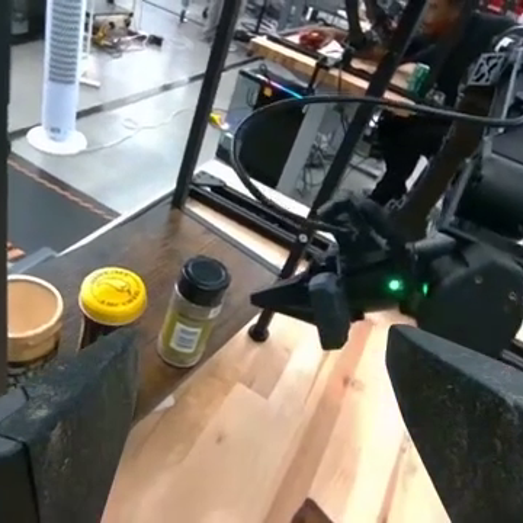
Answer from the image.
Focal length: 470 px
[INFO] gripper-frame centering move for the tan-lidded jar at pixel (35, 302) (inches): 5.3 to the left / 3.2 down
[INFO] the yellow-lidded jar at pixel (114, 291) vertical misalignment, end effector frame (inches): 3.3 down
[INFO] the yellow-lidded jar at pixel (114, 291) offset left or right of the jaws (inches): 3.4 to the left
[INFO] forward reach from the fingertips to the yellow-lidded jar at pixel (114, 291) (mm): 232
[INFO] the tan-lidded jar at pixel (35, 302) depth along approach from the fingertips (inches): 7.9
